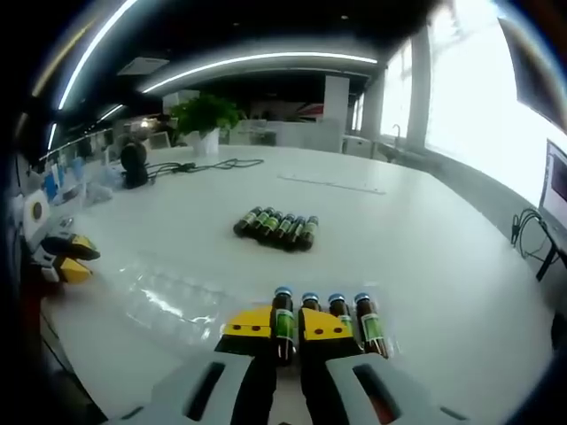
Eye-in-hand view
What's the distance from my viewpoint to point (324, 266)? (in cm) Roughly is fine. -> 21 cm
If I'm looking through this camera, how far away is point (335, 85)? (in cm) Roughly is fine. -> 402 cm
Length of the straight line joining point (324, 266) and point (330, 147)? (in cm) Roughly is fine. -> 145 cm
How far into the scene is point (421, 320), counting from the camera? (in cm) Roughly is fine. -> 14 cm
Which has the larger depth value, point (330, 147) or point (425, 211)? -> point (330, 147)
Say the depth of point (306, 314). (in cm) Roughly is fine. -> 10 cm
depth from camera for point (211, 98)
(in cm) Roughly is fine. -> 64 cm
